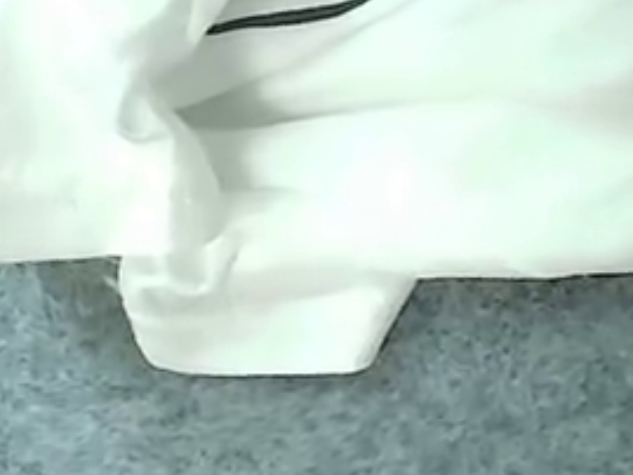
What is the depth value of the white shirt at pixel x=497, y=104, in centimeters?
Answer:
About 20.1 centimeters from the camera.
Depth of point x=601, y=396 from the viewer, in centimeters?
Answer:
It's roughly 20.9 centimeters from the lens.
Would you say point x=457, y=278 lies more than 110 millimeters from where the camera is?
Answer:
Yes.
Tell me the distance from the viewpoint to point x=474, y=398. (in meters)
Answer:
Point x=474, y=398 sits about 0.219 meters away.
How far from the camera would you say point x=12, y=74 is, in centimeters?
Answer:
About 20.4 centimeters from the camera.
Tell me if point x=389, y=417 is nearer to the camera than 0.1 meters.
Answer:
No.
